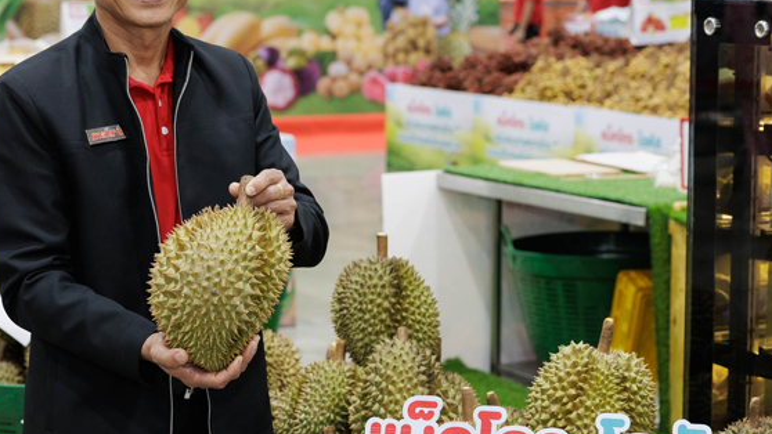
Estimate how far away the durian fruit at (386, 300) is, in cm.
294.3
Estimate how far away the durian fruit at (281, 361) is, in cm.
312.5
